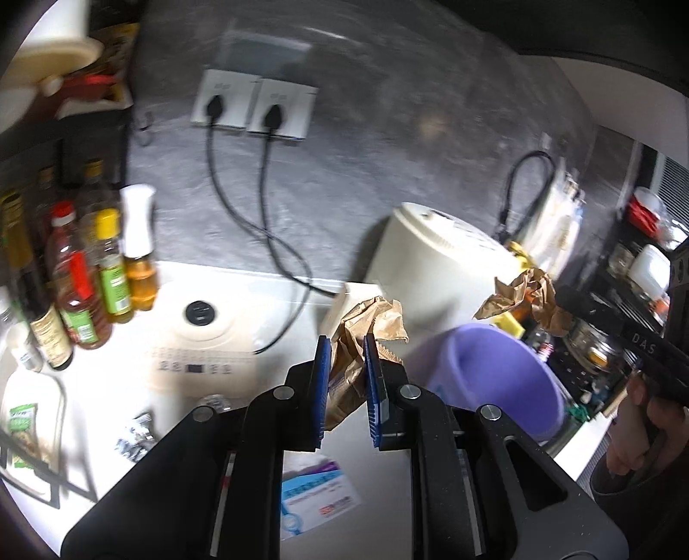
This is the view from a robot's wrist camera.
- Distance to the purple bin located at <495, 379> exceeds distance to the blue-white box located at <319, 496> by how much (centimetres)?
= 13.9
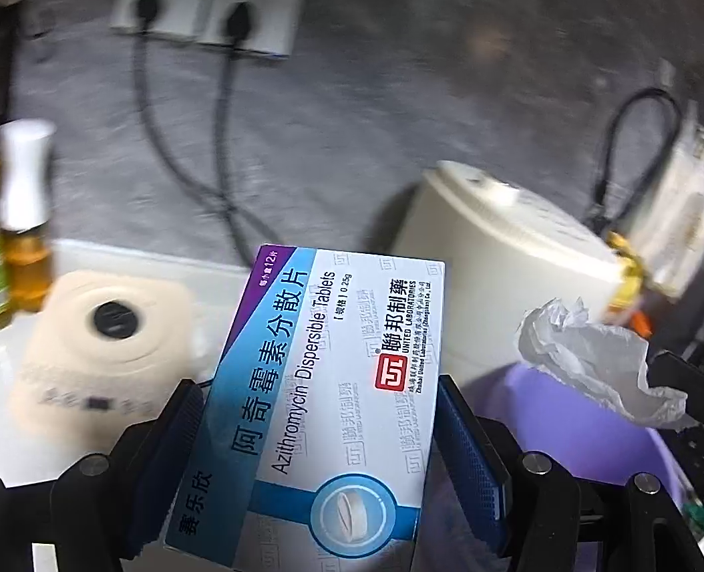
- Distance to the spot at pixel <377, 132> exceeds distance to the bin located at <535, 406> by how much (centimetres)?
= 9.4
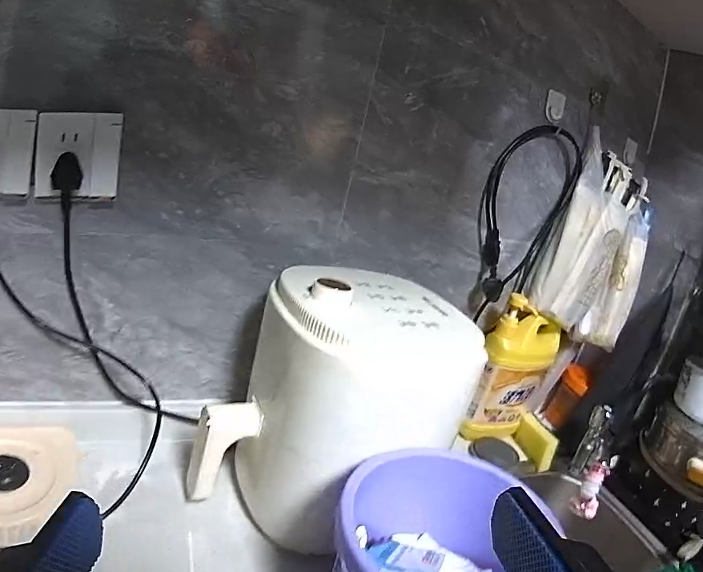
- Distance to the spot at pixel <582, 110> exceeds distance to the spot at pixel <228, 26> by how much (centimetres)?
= 24.8
